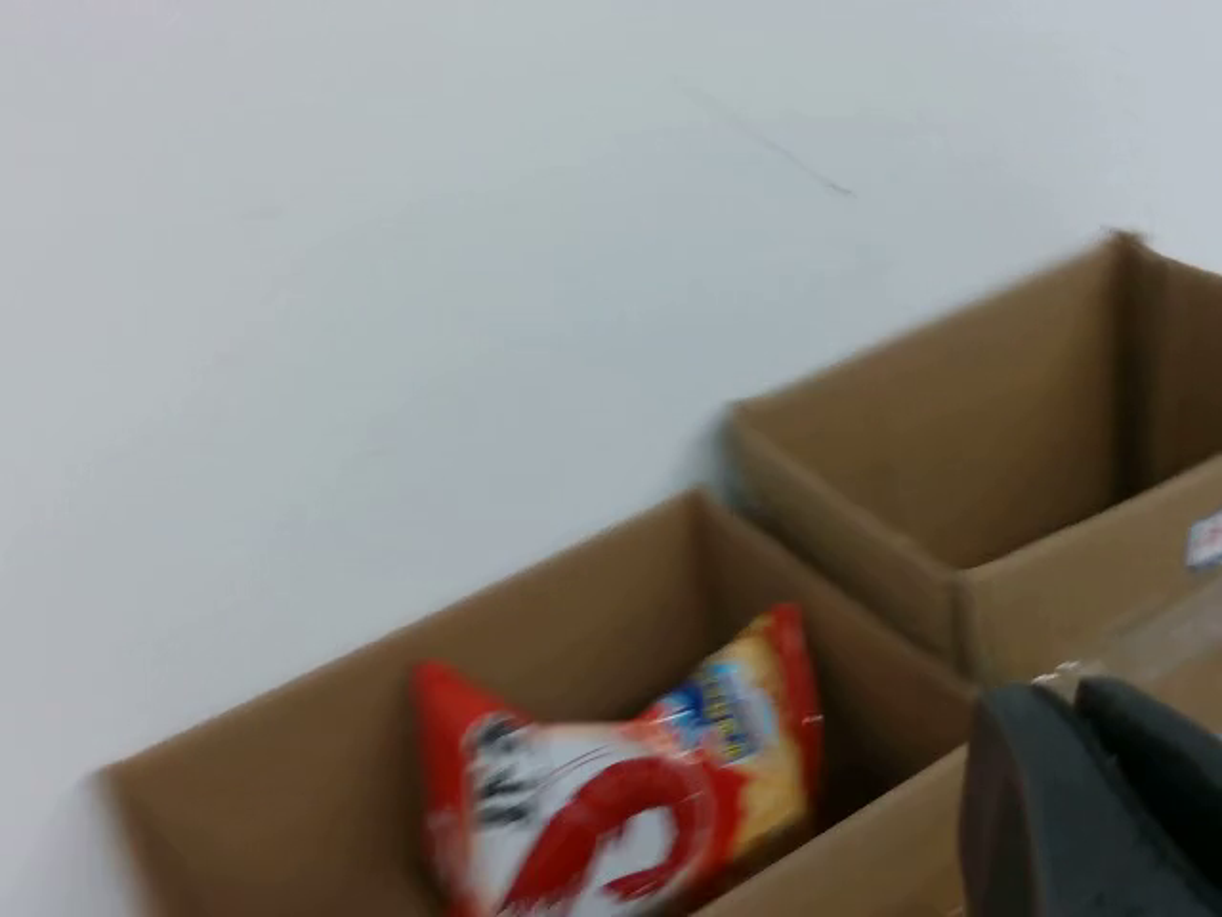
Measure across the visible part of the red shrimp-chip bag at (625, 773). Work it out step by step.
Physical size ≈ 17.3 cm
Edge pixels: (426, 805), (820, 742)
Size in pixels = √((820 − 426)² + (805 − 742)²) = 399 px
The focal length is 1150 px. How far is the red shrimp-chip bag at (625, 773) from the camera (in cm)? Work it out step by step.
Depth = focal length × physical size / size in pixels = 1150 × 17.3 / 399 = 49.9 cm
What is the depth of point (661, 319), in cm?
54.8
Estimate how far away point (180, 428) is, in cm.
45.2
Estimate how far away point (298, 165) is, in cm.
44.4
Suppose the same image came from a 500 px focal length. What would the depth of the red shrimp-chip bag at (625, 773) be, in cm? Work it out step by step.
Depth = focal length × physical size / size in pixels = 500 × 17.3 / 399 = 21.7 cm
